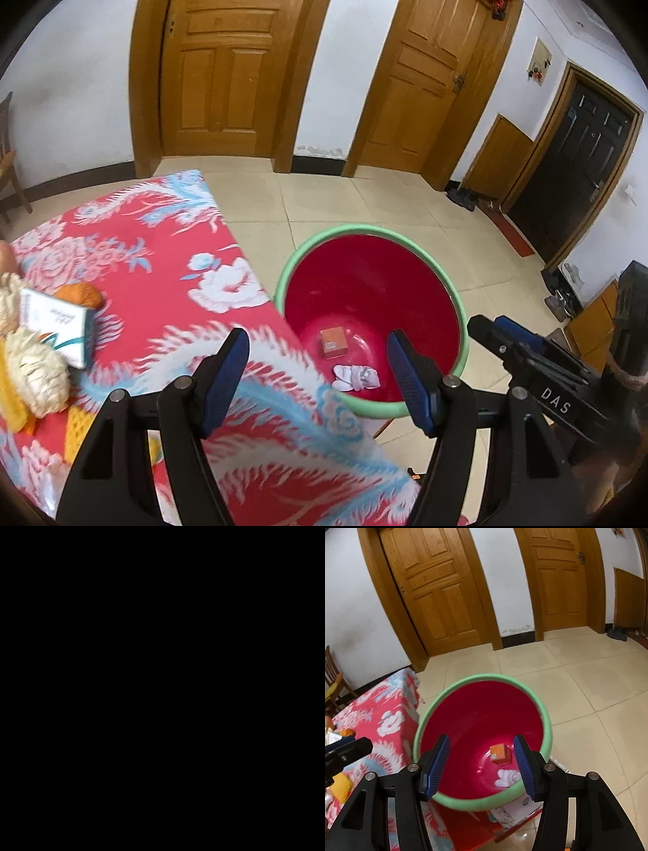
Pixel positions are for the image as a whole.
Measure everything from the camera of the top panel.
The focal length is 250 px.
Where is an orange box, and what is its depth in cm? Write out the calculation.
Location: (334, 343)
Edge pixels: (320, 344), (346, 340)
Size in pixels = sqrt((346 - 320)^2 + (344 - 340)^2) = 26 px
Real size ≈ 4.9 cm
Distance from the camera = focal length * real size / size in pixels = 250 * 4.9 / 26 = 47.1 cm
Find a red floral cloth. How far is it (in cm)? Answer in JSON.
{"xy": [154, 283], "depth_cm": 19.5}
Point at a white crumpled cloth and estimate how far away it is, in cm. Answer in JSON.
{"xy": [355, 378], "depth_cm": 42.2}
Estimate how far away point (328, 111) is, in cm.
120.8
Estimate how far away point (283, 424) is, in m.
0.148
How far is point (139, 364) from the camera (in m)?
0.145
